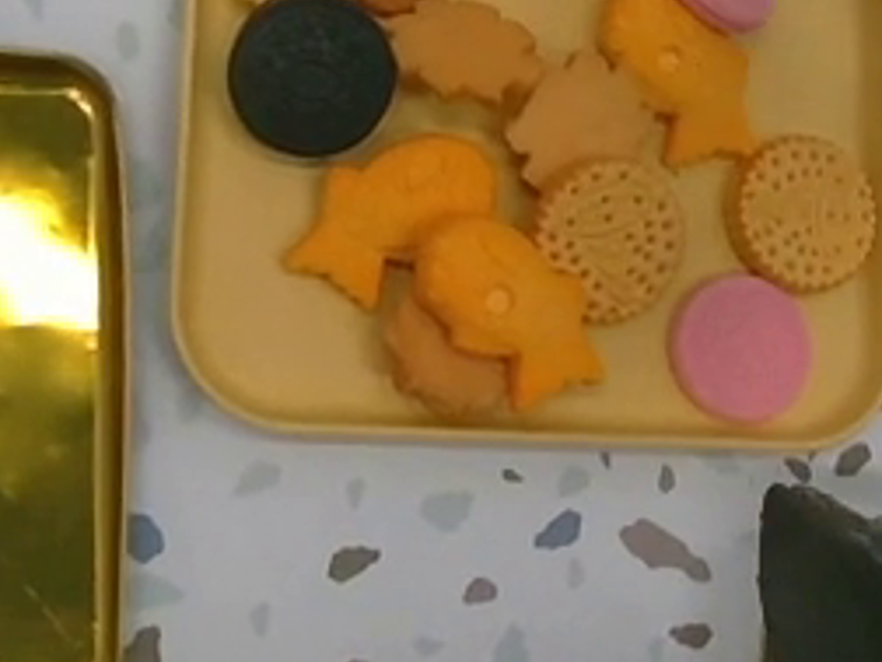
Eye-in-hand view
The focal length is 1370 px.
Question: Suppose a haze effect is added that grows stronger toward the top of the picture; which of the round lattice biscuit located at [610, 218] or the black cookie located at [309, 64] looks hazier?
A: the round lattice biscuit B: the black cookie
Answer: B: the black cookie

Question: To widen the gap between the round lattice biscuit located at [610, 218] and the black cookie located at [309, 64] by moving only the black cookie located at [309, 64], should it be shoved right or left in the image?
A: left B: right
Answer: A: left

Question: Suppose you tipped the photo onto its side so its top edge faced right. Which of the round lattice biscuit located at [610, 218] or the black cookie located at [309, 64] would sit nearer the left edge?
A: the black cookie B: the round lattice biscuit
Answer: B: the round lattice biscuit

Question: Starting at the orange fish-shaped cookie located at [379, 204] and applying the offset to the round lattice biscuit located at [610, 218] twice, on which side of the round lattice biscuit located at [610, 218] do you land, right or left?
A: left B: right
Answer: B: right

